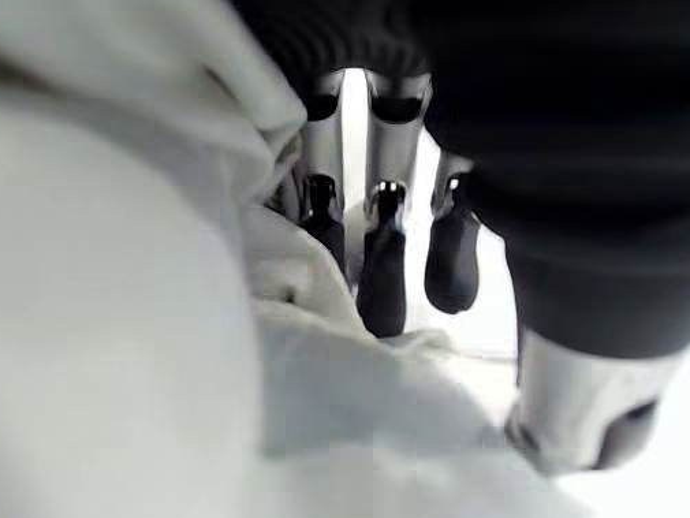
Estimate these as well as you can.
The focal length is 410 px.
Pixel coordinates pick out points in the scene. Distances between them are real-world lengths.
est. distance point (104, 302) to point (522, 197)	3 in
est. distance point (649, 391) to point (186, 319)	4 in
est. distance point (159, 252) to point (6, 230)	1 in
